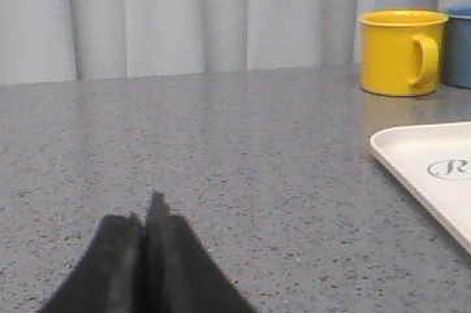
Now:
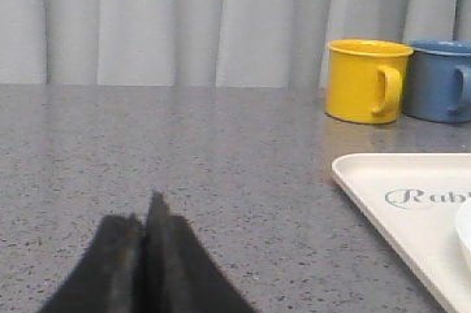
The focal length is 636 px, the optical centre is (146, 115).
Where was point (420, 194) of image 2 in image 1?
[464, 164]
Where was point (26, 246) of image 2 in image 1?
[66, 240]
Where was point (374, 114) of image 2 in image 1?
[411, 86]
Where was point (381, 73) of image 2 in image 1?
[417, 43]
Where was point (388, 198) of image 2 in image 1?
[430, 170]
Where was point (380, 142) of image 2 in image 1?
[420, 114]
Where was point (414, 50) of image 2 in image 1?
[449, 16]
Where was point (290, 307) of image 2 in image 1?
[334, 286]
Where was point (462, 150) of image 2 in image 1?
out of view
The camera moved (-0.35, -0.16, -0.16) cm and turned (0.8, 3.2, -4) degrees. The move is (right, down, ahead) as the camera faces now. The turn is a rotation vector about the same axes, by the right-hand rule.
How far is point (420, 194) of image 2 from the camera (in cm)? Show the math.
Same point in image 1: (464, 164)
Lens distortion: small
Without the rotation = (464, 164) rotated by (-0.8, -3.2, 4) degrees = (417, 192)
Parallax in x = 417 - 420 = -3 px, too small to triangulate
Estimated depth ≈ 43.2 cm
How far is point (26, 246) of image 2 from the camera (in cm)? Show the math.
Same point in image 1: (66, 240)
Lens distortion: small
Without the rotation = (66, 240) rotated by (-0.8, -3.2, 4) degrees = (20, 243)
Parallax in x = 20 - 26 = -6 px, too small to triangulate
Estimated depth ≈ 35.7 cm
